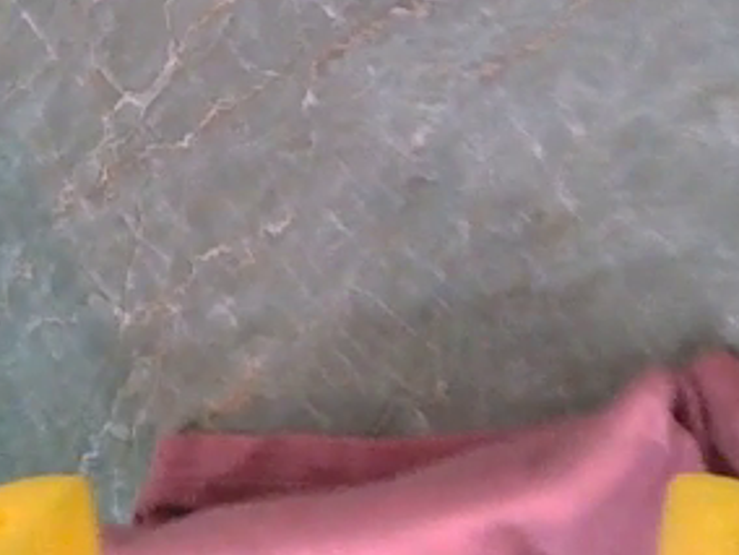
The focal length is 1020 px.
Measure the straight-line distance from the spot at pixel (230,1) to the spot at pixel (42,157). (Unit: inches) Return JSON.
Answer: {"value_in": 4.4}
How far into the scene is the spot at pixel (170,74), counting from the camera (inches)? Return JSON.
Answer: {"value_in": 12.5}
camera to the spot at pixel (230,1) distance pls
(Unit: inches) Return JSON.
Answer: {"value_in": 11.6}
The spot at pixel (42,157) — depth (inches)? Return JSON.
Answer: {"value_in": 14.5}
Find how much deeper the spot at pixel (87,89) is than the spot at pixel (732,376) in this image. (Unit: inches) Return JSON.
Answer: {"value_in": 4.1}
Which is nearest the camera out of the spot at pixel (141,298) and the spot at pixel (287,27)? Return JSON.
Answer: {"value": "spot at pixel (287,27)"}
